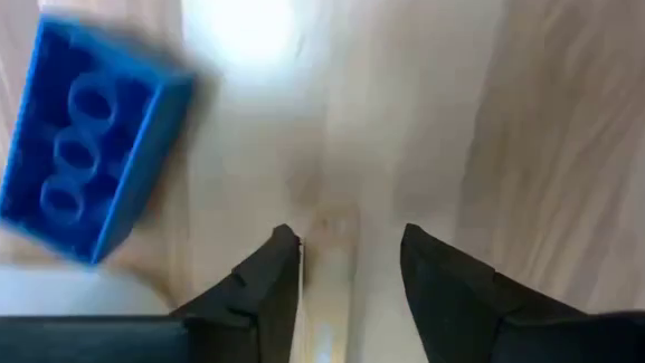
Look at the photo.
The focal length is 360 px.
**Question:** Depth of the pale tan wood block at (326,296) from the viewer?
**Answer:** 13.1 centimeters

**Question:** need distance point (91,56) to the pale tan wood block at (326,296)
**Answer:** 10.4 centimeters

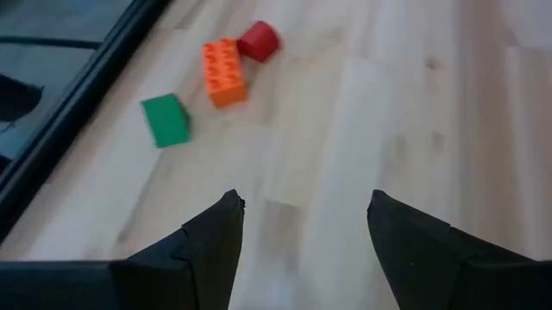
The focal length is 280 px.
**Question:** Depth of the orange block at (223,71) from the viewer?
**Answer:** 24.2 centimeters

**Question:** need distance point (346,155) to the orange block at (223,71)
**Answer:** 12.7 centimeters

